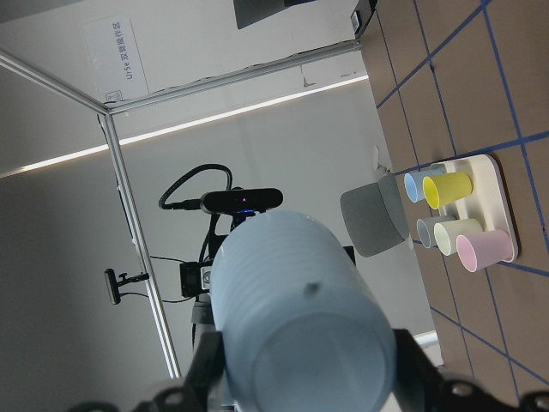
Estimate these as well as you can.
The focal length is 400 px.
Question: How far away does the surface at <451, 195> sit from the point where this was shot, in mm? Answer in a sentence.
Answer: The camera sees the surface at <451, 195> at a depth of 881 millimeters.

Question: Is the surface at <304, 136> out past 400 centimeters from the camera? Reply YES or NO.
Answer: NO

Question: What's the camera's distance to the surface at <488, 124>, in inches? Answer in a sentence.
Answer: The z-distance from the camera to the surface at <488, 124> is 30 inches.

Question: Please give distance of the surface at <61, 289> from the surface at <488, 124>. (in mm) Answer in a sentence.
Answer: Between the surface at <61, 289> and the surface at <488, 124>, the distance is 2478 millimeters.

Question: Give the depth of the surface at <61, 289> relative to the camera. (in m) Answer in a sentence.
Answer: Measured from the camera, the surface at <61, 289> is 2.42 meters away.

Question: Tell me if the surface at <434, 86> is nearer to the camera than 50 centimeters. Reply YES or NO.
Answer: NO

